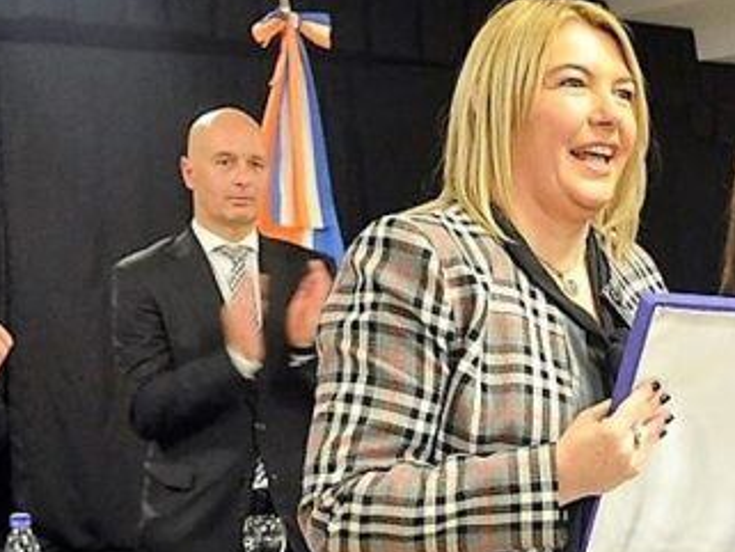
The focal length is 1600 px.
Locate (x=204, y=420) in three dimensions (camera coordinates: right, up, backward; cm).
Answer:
(-32, -29, -318)

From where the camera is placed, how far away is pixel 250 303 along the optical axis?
3.33 meters

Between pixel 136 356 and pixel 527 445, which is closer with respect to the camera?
pixel 527 445

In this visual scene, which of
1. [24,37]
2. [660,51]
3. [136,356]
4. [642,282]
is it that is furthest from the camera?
[660,51]

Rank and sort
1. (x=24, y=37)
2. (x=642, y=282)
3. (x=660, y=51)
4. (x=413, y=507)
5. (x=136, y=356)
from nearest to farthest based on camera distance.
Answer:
1. (x=413, y=507)
2. (x=642, y=282)
3. (x=136, y=356)
4. (x=24, y=37)
5. (x=660, y=51)

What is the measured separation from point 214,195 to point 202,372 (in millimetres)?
482

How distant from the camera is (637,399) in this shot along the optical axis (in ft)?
4.28

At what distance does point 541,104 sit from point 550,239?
130 mm

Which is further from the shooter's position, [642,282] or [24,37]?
[24,37]

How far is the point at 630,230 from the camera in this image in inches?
64.4

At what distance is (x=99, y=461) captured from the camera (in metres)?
5.89

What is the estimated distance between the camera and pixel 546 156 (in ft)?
4.74

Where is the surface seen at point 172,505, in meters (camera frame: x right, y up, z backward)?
(-0.39, -0.46, -3.21)

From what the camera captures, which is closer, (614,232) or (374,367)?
(374,367)

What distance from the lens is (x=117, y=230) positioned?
5994 mm

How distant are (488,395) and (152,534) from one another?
1976 mm

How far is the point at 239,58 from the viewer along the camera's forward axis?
6.29 metres

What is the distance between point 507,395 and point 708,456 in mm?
255

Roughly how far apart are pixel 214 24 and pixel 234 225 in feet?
8.96

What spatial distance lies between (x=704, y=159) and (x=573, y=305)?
6340 millimetres

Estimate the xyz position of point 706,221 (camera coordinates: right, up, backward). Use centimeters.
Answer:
(162, 26, -765)

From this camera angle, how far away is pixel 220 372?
3127 mm

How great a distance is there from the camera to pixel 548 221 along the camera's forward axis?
148 cm
